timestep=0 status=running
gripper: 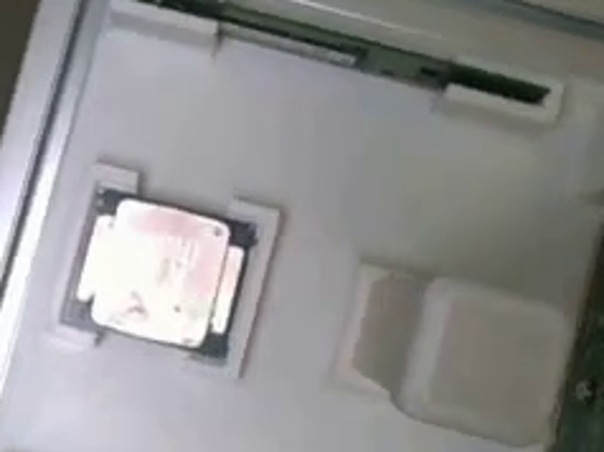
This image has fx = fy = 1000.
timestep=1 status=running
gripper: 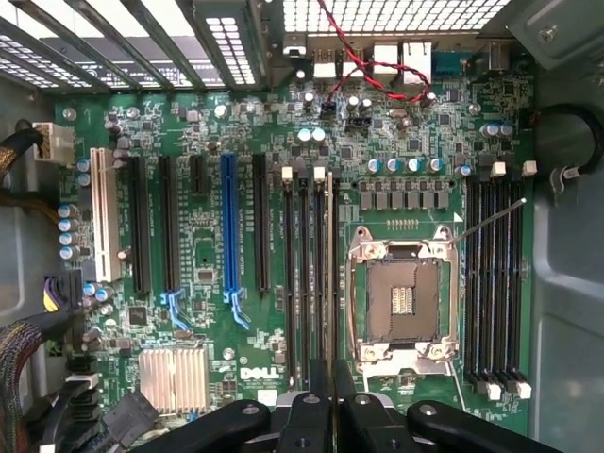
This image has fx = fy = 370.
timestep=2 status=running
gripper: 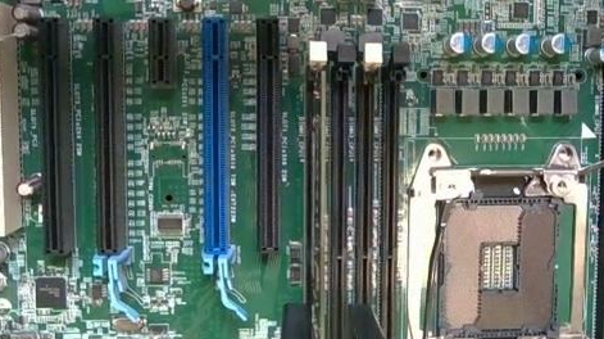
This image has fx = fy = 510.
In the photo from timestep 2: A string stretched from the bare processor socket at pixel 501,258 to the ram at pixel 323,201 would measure 0.08 metres.
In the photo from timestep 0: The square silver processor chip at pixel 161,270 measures 0.05 metres across.
